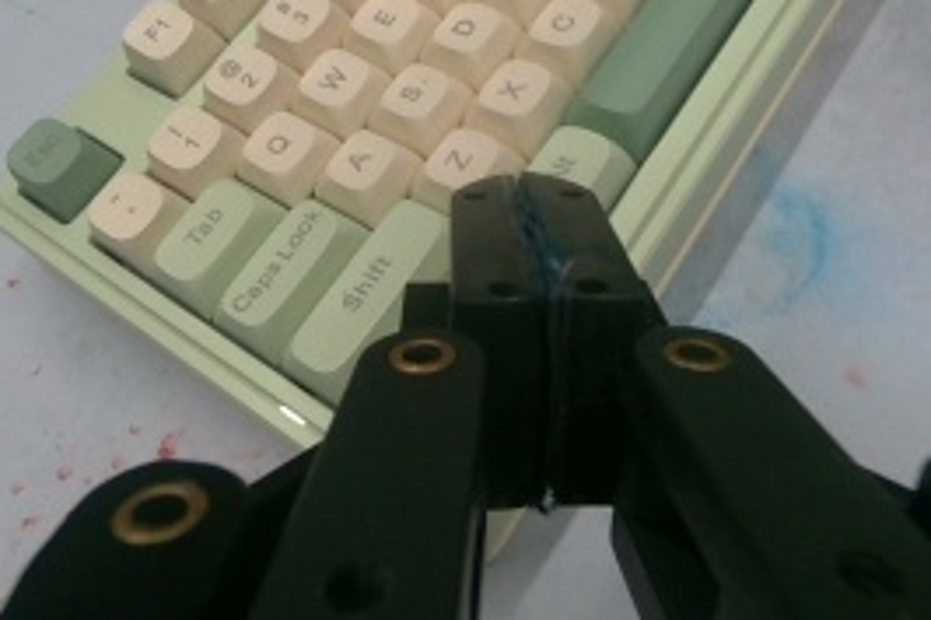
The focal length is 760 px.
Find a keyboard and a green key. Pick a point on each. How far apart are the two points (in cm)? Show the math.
Keyboard: at (421, 33), depth ≈ 16.8 cm
Green key: at (61, 162), depth ≈ 16.4 cm
Offset across the image ≈ 8.3 cm
Depth offset = 16.8 - 16.4 = 0.4 cm
Straight-line distance = sqrt(offset across the image^2 + depth offset^2) = sqrt(8.3^2 + 0.4^2) = 8.3 cm
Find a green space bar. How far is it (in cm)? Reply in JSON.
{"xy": [638, 89], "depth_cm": 14.7}
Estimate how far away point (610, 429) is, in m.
0.09
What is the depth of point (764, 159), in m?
0.17
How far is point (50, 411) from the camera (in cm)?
18.2
